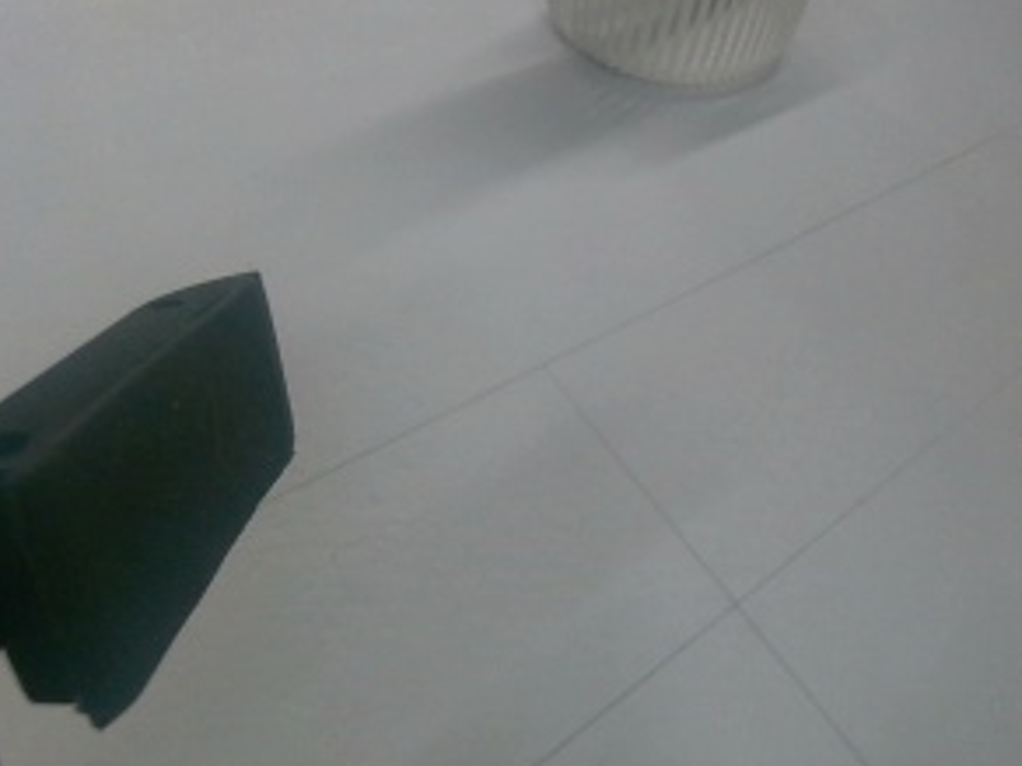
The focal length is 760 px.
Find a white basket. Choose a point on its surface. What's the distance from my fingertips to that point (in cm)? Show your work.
Where the fingertips would meet: pixel (646, 338), depth ≈ 10.8 cm
White basket: pixel (684, 15), depth ≈ 30.8 cm
Ahead = object depth - fingertip depth = 30.8 - 10.8 = 20.0 cm
Right of the fingertips ≈ 2.4 cm
Down from the fingertips ≈ -14.0 cm
Total distance = √(ahead² + right² + down²) = √(20.0² + 2.4² + (-14.0)²) = 24.5 cm
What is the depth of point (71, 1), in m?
0.30
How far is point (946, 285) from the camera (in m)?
0.30
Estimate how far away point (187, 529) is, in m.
0.07
